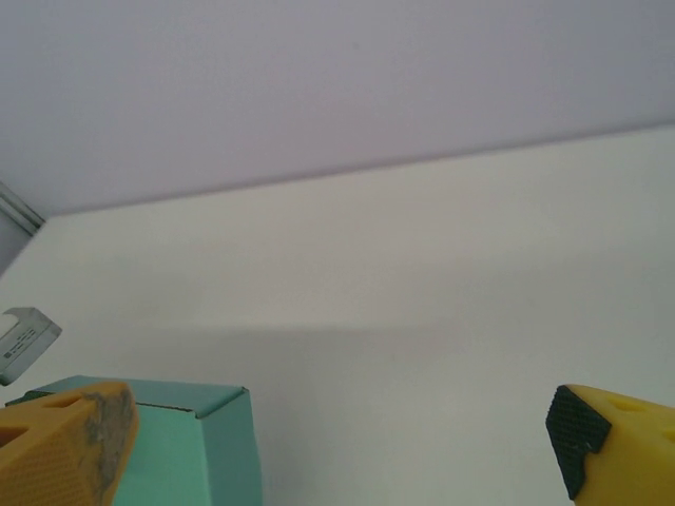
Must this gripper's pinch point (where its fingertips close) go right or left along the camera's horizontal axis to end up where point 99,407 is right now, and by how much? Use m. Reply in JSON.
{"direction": "left", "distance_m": 0.049}

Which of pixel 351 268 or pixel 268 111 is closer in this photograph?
pixel 351 268

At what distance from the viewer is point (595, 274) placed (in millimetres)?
380

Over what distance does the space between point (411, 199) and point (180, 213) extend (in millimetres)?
367

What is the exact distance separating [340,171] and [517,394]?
1.253ft

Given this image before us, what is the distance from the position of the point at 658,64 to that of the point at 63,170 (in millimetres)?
822

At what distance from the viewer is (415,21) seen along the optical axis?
0.425 meters

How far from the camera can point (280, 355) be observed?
422 mm

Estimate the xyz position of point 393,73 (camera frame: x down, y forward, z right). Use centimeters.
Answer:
(-20.7, 47.4, 6.2)

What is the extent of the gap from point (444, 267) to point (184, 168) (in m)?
0.424

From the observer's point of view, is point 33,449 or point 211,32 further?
point 211,32

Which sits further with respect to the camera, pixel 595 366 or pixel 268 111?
pixel 268 111

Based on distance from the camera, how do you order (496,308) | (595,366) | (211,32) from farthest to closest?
1. (211,32)
2. (496,308)
3. (595,366)

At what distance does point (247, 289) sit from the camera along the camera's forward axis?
1.634ft

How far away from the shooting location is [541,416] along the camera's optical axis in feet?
1.036

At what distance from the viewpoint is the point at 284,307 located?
464mm

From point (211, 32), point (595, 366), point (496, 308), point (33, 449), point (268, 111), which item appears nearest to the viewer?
point (33, 449)

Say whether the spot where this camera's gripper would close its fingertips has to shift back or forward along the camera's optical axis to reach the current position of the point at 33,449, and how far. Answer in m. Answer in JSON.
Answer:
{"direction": "back", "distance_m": 0.028}

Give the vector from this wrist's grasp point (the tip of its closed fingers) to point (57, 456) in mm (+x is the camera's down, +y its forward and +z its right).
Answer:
(0, -23, -50)

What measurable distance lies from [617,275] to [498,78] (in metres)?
0.250

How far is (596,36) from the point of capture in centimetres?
42.0

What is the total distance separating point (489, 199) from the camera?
480 millimetres

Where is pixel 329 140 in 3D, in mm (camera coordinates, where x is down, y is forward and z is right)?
(-151, 558, -14)

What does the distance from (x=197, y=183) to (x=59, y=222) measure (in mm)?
310

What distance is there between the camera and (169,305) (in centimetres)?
51.9

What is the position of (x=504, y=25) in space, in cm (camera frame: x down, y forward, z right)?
(-23.3, 42.0, 17.0)

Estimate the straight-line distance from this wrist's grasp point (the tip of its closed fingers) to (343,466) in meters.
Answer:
0.277
